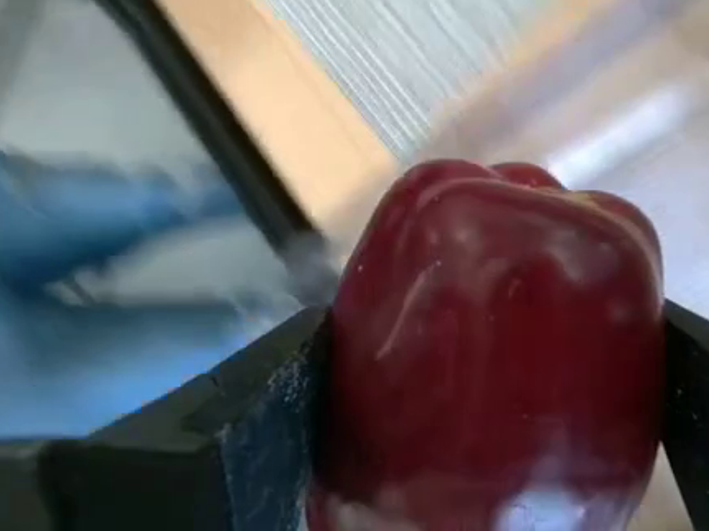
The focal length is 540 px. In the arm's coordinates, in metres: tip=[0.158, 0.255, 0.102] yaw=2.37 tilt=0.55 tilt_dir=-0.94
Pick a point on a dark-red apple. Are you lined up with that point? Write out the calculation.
Dark-red apple: at (491, 343)
Where the gripper would land: (480, 324)
Gap right in the picture ~ 0.014 m
Gap up in the picture ~ 0.011 m (measured parallel to the ground, though from here the point appears below the landing spot)
Picture right, in the arm's axes = (cos(yaw), sin(yaw)) = (cos(2.37), sin(2.37)) = (-0.717, 0.697)
Picture up, in the arm's axes = (-sin(yaw), cos(yaw)) = (-0.697, -0.717)
Move = gap right * picture right + gap up * picture up = 0.014 * (-0.717, 0.697) + 0.011 * (-0.697, -0.717) = (-0.018, 0.002) m
New position = tip + move = (0.158, 0.255) + (-0.018, 0.002) = (0.140, 0.257) m
Distance to move = sqrt((-0.018)**2 + 0.002**2) = 0.018 m
Lined up (within 0.02 m)? 0.018 < 0.02, so yes
